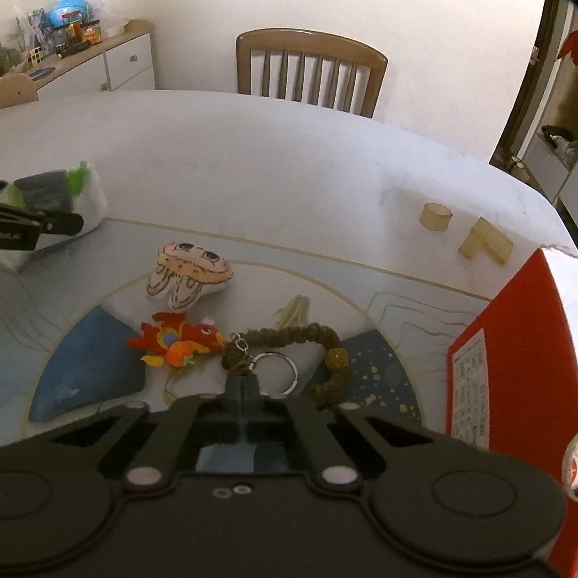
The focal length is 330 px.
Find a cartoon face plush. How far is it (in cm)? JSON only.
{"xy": [189, 274], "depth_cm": 19.9}
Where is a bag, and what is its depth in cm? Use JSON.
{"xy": [50, 191], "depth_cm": 22.7}
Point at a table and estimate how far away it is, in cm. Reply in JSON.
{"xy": [251, 147], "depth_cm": 33.5}
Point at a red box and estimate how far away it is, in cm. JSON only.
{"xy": [512, 347], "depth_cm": 12.6}
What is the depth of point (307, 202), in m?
0.284
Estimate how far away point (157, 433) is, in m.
0.073
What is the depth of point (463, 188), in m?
0.320
